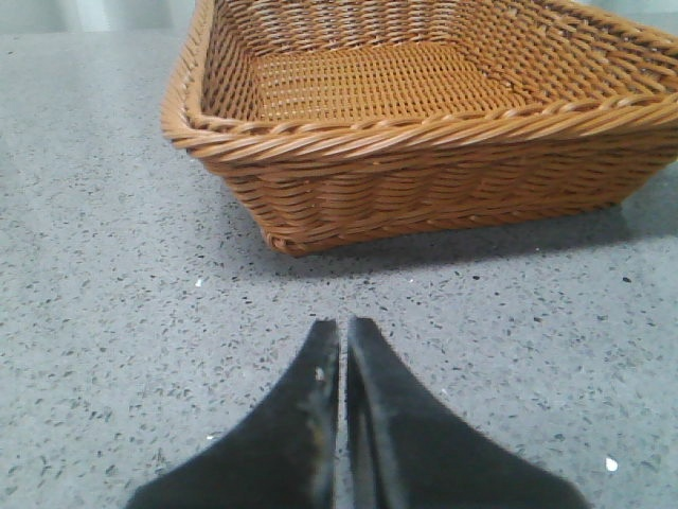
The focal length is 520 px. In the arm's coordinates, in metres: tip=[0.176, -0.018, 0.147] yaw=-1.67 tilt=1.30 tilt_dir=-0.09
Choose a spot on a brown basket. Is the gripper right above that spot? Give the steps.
Brown basket: pixel (375, 142)
Where the gripper would land: (334, 483)
Offset right in the image ≈ 0.012 m
Offset up in the image ≈ 0.080 m
Image right, in the arm's axes = (cos(yaw), sin(yaw)) = (cos(-1.67), sin(-1.67)) = (-0.099, -0.995)
Image up, in the arm's axes = (-sin(yaw), cos(yaw)) = (0.995, -0.099)
Move = offset right × image right + offset up × image up = 0.012 × (-0.099, -0.995) + 0.080 × (0.995, -0.099) = (0.078, -0.020) m
Goal = tip + move = (0.176, -0.018) + (0.078, -0.020) = (0.254, -0.038) m
Distance to move = √(0.078² + (-0.020)²) = 0.081 m
Lined up (within 0.02 m)? 0.081 ≥ 0.02, so no
